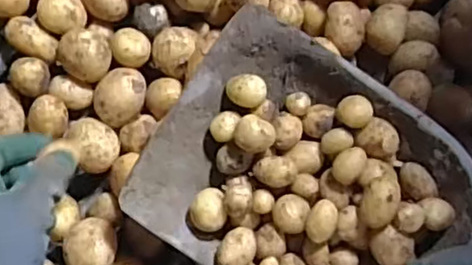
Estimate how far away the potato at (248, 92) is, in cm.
47.0
